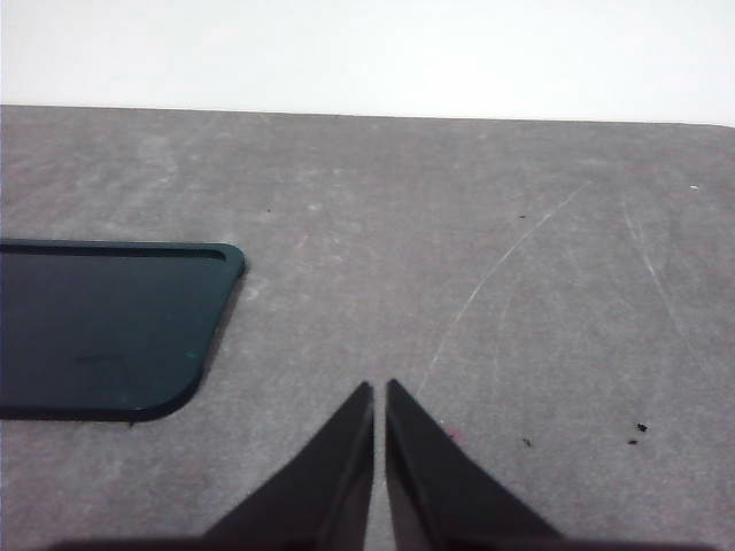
Is it more than 0.2 m from the camera to the point at (581,215)? Return a boolean. Answer: True
How far from the camera would you say the point at (279,115) is? Answer: ~0.684 m.
In this photo, does the point at (697,292) lie less than 0.6 m from the point the shot was taken from? Return a boolean. Answer: True
What is the depth value of the point at (710,263)? Answer: ~0.402 m.
How far is the point at (645,432) from where the picture was taken? Answer: ~0.262 m.
Depth reading at the point at (366,215)? Answer: ~0.455 m.
Tell me the distance from the camera to the point at (200,38). Answer: ~0.646 m.
